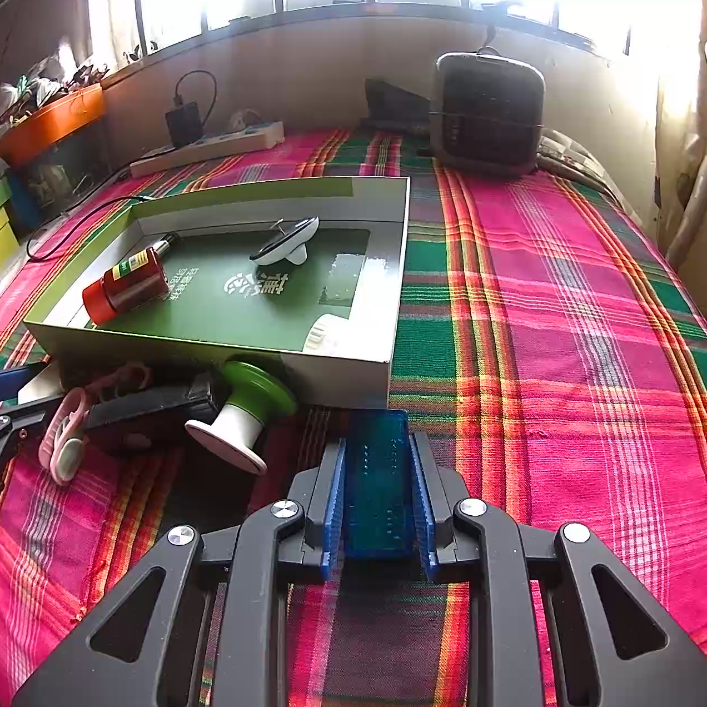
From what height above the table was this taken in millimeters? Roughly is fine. 123
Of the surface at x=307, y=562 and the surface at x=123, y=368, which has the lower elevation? surface at x=123, y=368
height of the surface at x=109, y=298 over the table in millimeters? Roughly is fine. 24
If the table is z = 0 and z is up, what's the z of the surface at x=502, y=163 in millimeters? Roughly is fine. 16
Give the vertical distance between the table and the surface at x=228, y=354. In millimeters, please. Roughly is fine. 32
